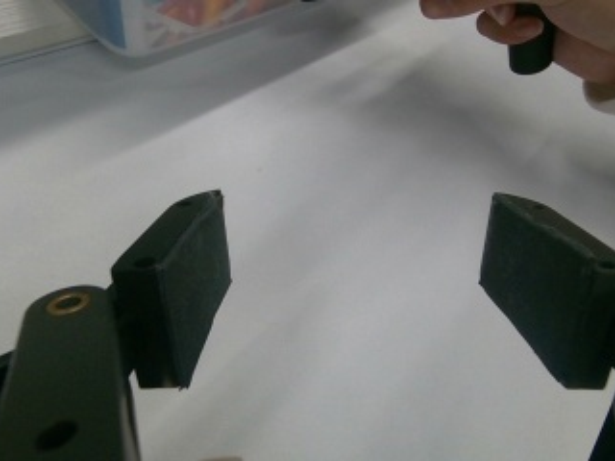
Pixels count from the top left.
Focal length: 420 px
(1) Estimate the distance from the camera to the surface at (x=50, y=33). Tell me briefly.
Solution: 0.201 m.
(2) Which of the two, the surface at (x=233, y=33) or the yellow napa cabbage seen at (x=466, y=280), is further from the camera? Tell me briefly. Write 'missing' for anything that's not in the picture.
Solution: missing
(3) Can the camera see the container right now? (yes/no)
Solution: yes
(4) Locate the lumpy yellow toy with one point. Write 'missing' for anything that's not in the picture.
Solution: missing
